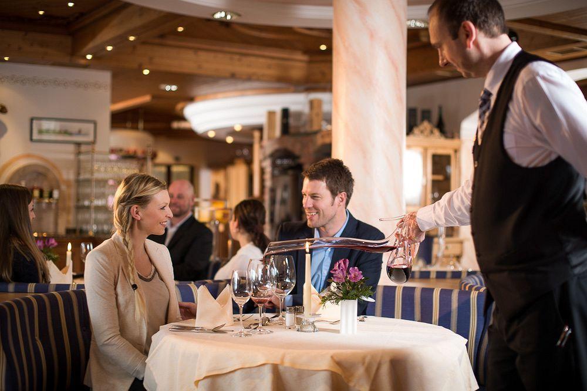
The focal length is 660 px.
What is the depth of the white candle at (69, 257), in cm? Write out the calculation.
Edge pixels: (68, 242), (68, 268)
True size ≈ 18.0 cm
Apparent size = 268 - 242 = 26 px
Depth = focal length · true size / apparent size = 660 · 18.0 / 26 = 456.9 cm
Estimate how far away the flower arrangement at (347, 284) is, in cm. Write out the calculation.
Edge pixels: (319, 293), (373, 293)
True size ≈ 19.7 cm
Apparent size = 373 - 319 = 54 px
Depth = focal length · true size / apparent size = 660 · 19.7 / 54 = 240.8 cm
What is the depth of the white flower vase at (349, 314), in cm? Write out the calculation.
Edge pixels: (348, 299), (348, 334)
True size ≈ 12.1 cm
Apparent size = 334 - 299 = 35 px
Depth = focal length · true size / apparent size = 660 · 12.1 / 35 = 228.2 cm
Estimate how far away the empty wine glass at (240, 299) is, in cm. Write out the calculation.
Edge pixels: (239, 270), (244, 336)
True size ≈ 23.8 cm
Apparent size = √((244 - 239)² + (336 - 270)²) = 66 px
Depth = focal length · true size / apparent size = 660 · 23.8 / 66 = 238.0 cm
